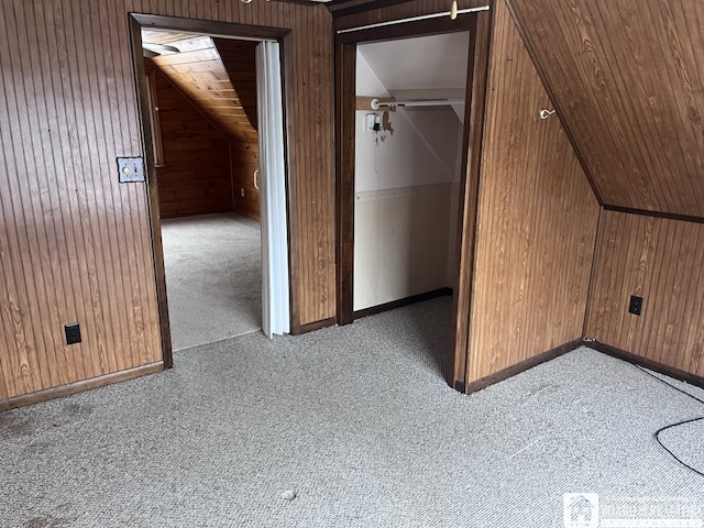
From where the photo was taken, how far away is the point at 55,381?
2.52 meters

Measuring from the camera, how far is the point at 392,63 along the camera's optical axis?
3127 millimetres

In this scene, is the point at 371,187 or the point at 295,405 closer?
the point at 295,405

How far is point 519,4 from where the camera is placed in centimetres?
210

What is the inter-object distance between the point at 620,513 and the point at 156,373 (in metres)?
2.23

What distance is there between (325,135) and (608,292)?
189cm

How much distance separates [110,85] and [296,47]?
101 centimetres

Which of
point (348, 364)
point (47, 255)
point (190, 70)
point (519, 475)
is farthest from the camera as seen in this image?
point (190, 70)

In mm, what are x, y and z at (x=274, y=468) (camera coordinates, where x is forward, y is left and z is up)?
(2055, 306, -805)

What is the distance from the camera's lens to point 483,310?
2543 mm

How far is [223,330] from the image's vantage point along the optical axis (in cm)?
335

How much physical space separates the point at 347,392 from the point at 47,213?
1.62 meters

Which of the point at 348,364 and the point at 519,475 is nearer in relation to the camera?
the point at 519,475

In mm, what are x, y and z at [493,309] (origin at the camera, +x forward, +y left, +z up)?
(2588, -702, -227)

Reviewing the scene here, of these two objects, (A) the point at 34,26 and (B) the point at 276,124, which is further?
(B) the point at 276,124

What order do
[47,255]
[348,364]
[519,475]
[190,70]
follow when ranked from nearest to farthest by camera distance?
1. [519,475]
2. [47,255]
3. [348,364]
4. [190,70]

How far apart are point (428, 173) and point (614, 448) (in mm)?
2141

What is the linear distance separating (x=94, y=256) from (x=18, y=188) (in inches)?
17.0

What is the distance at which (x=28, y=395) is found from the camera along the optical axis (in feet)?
8.07

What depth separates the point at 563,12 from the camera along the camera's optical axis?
1.97 m

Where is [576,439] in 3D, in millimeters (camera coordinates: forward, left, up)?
(2236, -966, -753)

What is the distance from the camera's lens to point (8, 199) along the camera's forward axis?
2252mm

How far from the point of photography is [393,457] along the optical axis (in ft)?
6.94
